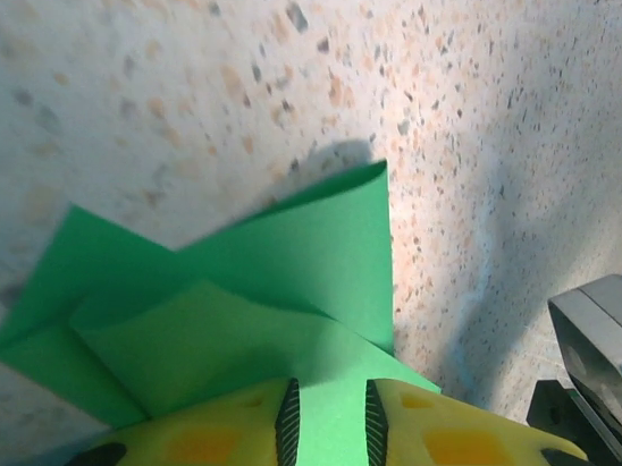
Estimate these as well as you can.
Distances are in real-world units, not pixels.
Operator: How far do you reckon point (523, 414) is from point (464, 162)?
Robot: 223 millimetres
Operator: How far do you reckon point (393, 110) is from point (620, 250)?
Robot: 421 millimetres
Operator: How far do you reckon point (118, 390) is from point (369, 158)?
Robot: 66 millimetres
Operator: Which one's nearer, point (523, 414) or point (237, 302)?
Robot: Point (237, 302)
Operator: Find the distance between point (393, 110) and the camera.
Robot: 100 millimetres
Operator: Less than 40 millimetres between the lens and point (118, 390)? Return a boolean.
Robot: False
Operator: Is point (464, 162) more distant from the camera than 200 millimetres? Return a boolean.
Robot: False
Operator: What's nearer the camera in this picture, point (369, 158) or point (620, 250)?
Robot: Point (369, 158)
